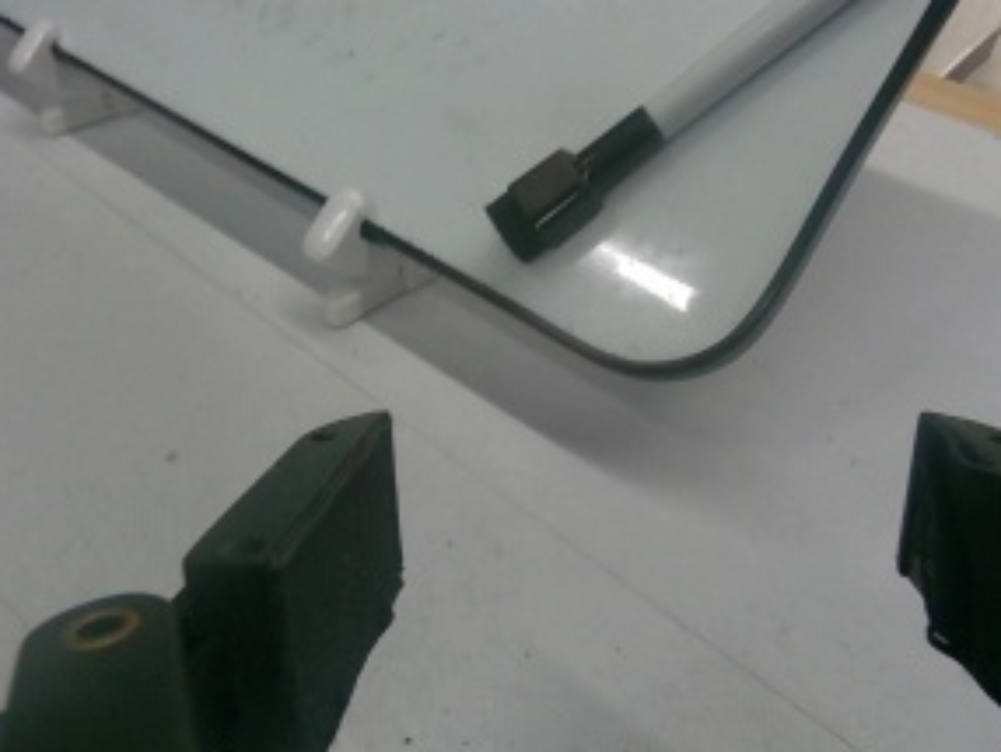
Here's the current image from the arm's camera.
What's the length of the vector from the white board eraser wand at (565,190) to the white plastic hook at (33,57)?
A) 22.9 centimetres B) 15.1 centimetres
A

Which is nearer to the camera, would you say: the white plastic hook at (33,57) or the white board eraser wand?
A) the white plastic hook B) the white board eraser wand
B

